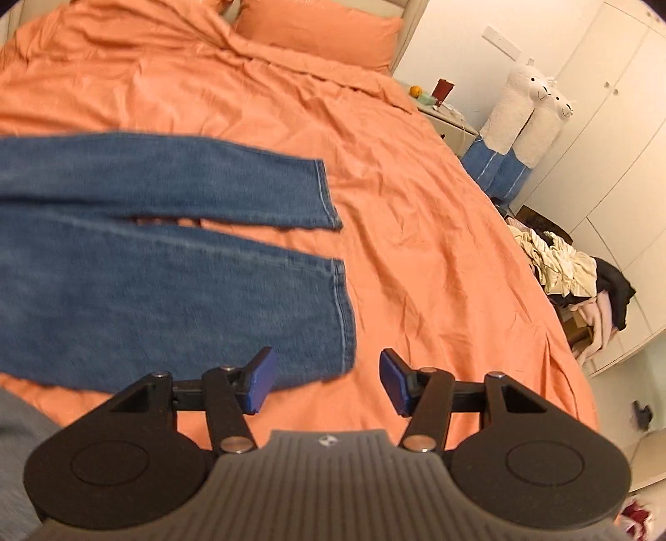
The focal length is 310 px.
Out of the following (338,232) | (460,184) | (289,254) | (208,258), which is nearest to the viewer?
(208,258)

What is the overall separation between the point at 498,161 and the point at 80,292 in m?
1.835

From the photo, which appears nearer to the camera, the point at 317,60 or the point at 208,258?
the point at 208,258

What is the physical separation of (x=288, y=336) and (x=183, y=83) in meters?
0.633

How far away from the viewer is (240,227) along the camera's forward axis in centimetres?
38.0

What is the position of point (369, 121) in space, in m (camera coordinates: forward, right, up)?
(0.702, 0.100, 0.399)

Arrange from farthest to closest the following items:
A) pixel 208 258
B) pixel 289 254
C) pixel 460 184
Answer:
pixel 460 184
pixel 289 254
pixel 208 258

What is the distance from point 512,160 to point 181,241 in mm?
1803

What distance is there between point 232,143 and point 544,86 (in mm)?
1513

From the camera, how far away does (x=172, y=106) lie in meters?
0.481

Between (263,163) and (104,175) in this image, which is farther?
(263,163)

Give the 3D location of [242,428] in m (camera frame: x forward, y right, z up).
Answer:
(0.062, -0.020, -0.033)

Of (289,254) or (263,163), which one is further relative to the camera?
(263,163)

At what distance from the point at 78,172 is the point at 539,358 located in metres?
0.782

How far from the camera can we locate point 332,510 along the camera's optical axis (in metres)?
0.039

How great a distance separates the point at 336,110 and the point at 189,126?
1.071 ft

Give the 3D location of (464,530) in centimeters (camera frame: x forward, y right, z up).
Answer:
(3.2, 2.0, -3.8)

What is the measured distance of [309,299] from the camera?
1.144ft

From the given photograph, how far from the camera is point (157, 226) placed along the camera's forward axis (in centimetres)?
32.1

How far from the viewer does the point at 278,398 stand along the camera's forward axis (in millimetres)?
273

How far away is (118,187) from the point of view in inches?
13.27

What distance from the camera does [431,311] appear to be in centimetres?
40.1

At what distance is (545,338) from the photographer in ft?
1.463
